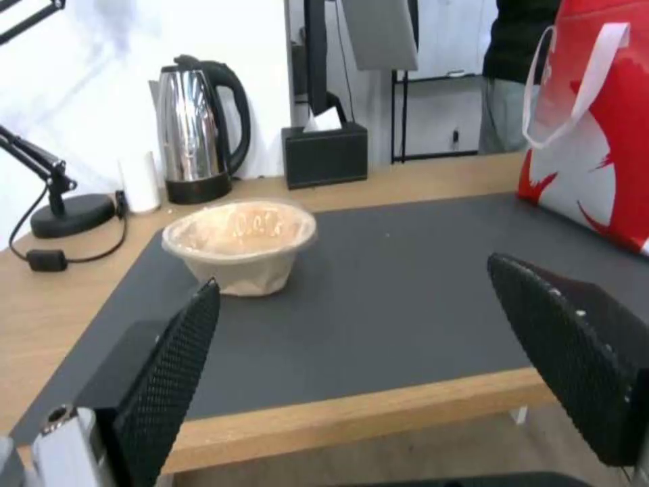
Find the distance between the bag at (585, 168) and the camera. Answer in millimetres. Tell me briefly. About 491 mm.
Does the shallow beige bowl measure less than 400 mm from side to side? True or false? True
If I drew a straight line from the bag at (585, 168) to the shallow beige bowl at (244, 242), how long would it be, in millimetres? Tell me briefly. Looks like 517 mm.
